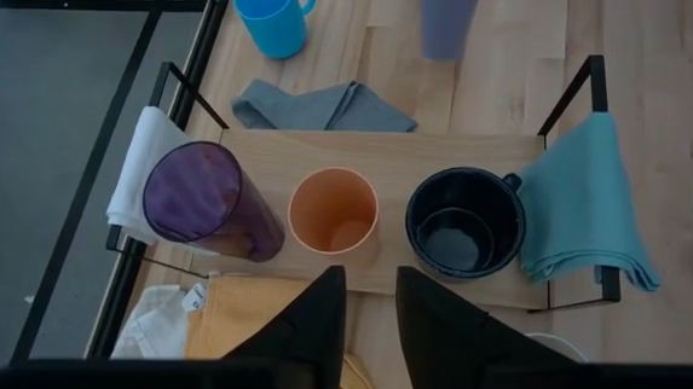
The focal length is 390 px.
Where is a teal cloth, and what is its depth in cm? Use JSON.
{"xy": [573, 191], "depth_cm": 31.0}
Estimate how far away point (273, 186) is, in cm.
48.9
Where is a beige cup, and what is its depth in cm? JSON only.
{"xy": [334, 203], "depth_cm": 40.4}
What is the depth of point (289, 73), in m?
0.589
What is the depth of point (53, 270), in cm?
152.3
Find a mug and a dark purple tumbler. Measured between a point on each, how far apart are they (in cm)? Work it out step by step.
Mug: pixel (466, 225), depth ~ 41.9 cm
Dark purple tumbler: pixel (208, 212), depth ~ 38.3 cm
Offset in the image plane ~ 26.4 cm
Depth offset = 41.9 - 38.3 = 3.6 cm
Total distance = sqrt(offset in the image plane**2 + depth offset**2) = sqrt(26.4**2 + 3.6**2) = 26.6 cm
